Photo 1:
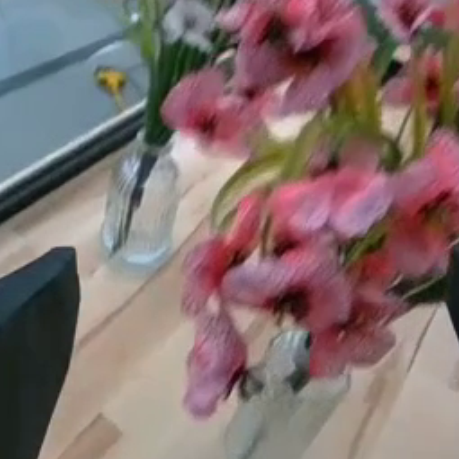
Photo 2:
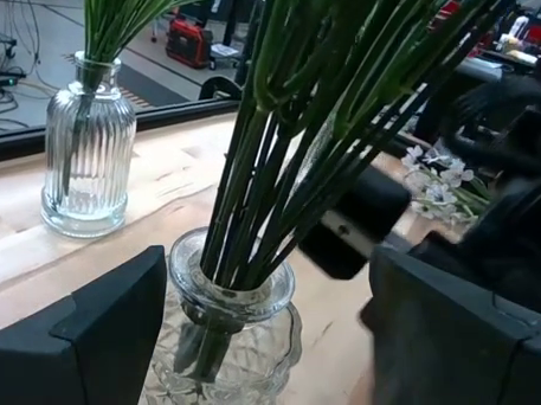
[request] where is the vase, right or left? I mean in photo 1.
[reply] left
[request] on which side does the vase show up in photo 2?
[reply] left
